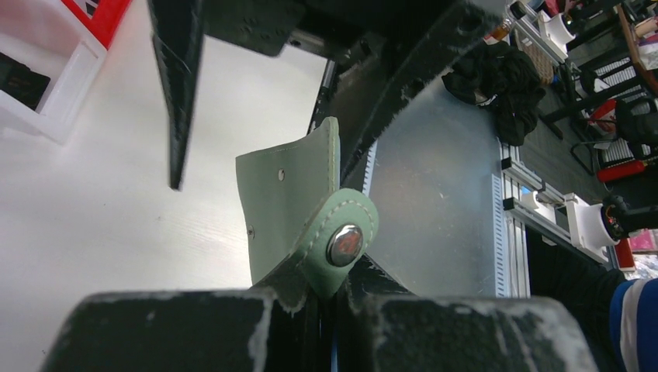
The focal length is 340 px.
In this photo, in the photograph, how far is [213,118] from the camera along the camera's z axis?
44.8 cm

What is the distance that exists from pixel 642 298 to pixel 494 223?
395 millimetres

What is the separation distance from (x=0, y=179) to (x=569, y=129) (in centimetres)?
449.2

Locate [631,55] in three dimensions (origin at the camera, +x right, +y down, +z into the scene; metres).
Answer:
(2.343, -1.040, 2.624)

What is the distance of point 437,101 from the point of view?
757 millimetres

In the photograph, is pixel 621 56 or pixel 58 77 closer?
pixel 58 77

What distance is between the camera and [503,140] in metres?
0.861

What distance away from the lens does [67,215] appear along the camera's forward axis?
33.0cm

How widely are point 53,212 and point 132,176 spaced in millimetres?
77

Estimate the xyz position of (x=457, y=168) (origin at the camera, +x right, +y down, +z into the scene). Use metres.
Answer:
(0.264, -0.040, 0.719)

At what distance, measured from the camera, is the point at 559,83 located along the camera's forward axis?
390.2 cm

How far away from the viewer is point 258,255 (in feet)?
0.741

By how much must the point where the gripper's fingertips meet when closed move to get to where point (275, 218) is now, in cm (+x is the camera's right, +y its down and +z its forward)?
(-3.1, -0.1, 3.8)

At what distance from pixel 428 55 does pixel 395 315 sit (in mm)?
116

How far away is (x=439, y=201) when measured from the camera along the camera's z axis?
65.0 cm

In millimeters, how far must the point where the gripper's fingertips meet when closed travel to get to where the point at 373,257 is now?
386

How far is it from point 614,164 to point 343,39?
4631 millimetres

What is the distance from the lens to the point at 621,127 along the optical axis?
3.318 m

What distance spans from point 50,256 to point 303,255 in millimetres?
346

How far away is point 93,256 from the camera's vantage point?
330 millimetres

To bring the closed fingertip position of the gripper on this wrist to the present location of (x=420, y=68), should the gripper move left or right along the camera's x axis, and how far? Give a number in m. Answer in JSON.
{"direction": "right", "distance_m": 0.036}

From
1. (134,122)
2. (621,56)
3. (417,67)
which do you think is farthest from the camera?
(621,56)

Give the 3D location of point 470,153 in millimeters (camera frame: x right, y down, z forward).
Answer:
(312, -76, 766)

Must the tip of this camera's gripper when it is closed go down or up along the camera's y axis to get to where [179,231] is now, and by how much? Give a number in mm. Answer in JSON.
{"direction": "down", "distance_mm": 32}

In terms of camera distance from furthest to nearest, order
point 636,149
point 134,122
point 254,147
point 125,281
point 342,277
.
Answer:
point 636,149 > point 254,147 > point 134,122 > point 125,281 > point 342,277

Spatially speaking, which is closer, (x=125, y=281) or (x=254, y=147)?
(x=125, y=281)

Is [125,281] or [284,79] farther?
[284,79]
